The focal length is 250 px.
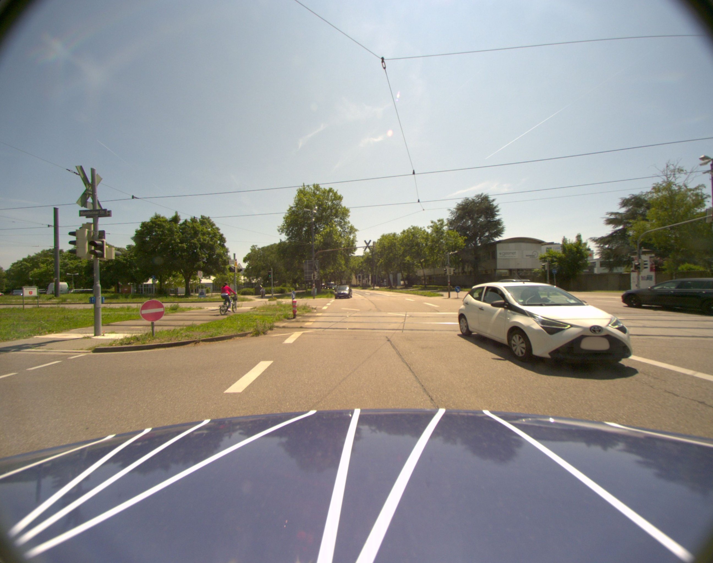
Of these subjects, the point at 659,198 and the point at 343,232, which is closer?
the point at 659,198

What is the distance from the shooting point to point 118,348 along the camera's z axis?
20.8ft

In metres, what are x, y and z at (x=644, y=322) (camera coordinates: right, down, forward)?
(10.80, 1.44, 9.44)

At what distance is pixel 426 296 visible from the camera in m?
29.2

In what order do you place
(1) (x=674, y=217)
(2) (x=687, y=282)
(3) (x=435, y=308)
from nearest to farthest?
(3) (x=435, y=308) < (1) (x=674, y=217) < (2) (x=687, y=282)

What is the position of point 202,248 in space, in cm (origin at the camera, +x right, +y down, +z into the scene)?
(-2259, -519, 3630)

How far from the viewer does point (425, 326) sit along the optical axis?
363 inches

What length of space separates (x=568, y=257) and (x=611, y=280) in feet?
18.6

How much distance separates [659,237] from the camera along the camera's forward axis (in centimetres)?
2742

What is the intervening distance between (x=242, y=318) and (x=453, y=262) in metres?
38.4

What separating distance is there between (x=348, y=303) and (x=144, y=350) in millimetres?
14531

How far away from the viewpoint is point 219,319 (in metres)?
12.2

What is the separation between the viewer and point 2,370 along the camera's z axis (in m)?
5.23

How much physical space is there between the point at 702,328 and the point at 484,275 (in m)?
45.3

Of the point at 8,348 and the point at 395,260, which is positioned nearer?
the point at 8,348

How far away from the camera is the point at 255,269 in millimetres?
60859

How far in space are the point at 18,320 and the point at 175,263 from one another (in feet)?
67.9

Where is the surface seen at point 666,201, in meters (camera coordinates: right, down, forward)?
(32.70, -8.79, 26.54)

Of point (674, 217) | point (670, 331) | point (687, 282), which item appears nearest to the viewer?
point (670, 331)

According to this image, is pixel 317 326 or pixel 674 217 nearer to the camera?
pixel 317 326

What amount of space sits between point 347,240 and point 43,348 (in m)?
34.0

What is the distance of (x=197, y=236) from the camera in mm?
35602

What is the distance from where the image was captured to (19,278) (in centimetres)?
7929
